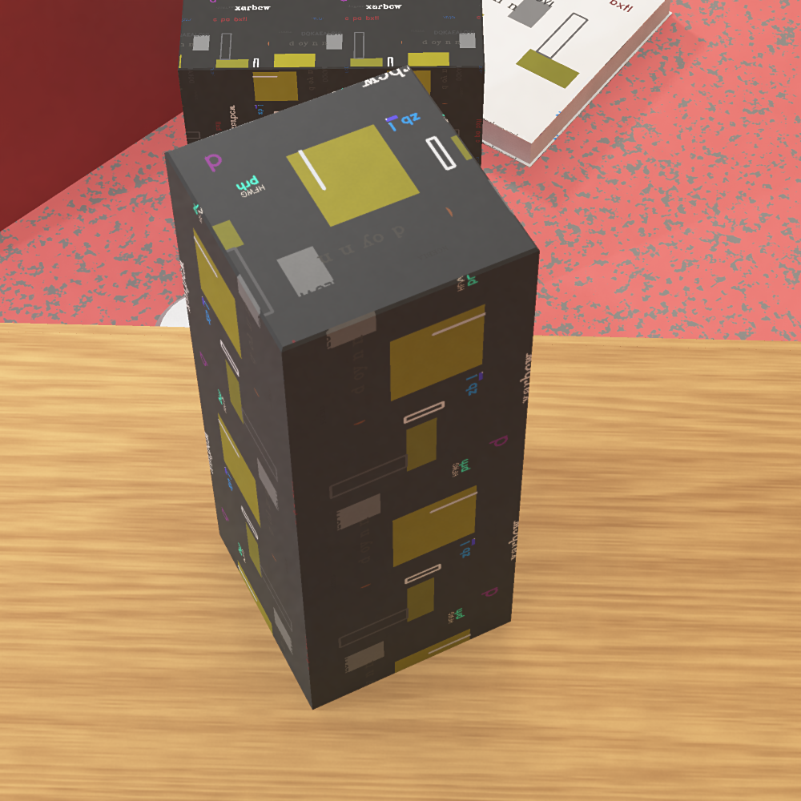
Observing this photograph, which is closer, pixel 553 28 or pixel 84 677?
pixel 84 677

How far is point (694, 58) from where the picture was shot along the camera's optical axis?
136.7cm

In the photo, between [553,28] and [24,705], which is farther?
[553,28]

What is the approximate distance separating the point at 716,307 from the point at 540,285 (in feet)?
0.356

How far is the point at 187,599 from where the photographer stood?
65.5 centimetres

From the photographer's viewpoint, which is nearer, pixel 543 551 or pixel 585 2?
pixel 543 551

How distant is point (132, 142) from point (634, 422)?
27.52 inches

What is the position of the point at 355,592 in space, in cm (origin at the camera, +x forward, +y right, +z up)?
(58.7, -1.3, -5.5)

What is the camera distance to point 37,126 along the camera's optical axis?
4.082 ft

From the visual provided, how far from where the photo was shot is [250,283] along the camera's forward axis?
494mm

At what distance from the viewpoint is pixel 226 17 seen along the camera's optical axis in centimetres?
109.6

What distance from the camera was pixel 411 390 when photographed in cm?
52.1

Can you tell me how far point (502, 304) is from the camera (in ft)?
1.675

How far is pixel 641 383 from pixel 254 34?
18.04 inches

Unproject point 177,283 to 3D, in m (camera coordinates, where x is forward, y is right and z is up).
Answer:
(1.255, -0.138, 0.072)

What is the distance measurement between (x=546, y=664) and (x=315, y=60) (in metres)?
0.518

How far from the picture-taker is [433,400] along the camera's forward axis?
0.529 meters
